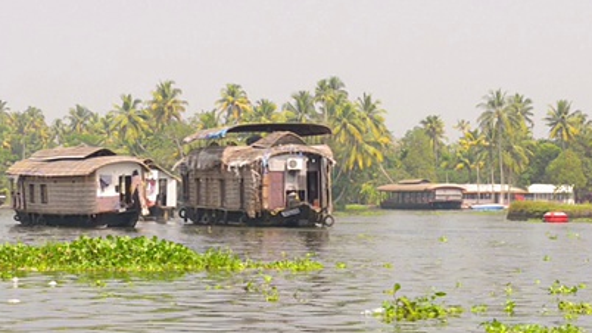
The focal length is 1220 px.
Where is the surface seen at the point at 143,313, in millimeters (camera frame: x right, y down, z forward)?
(-2235, 2149, 17724)

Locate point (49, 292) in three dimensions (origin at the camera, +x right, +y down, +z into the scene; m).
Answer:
(-4.27, 2.18, 20.88)

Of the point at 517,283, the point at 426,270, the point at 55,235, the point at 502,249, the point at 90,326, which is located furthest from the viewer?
the point at 55,235

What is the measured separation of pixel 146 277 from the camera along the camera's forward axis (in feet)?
80.5

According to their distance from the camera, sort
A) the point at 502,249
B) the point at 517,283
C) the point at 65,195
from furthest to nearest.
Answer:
the point at 65,195 → the point at 502,249 → the point at 517,283

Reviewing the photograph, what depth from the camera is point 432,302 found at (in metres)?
18.8

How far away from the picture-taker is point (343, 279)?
25.4 meters

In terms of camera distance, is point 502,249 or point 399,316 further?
point 502,249

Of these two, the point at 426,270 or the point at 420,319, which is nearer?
the point at 420,319

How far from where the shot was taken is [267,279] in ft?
76.4

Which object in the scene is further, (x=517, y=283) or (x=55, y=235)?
(x=55, y=235)

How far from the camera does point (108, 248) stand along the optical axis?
2763 centimetres

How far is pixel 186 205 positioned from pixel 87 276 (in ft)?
155

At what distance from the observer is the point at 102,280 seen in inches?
927

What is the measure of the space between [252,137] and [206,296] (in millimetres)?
47819

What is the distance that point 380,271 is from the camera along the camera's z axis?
93.6ft

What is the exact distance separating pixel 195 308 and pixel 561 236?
37.5m

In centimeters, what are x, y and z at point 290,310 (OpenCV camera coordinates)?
(-8, 218, 1841)

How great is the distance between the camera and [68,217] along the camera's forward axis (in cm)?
6412

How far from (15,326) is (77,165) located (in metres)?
47.5

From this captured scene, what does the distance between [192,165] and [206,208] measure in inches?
127

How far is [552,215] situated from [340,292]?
60610mm

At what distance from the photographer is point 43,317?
667 inches
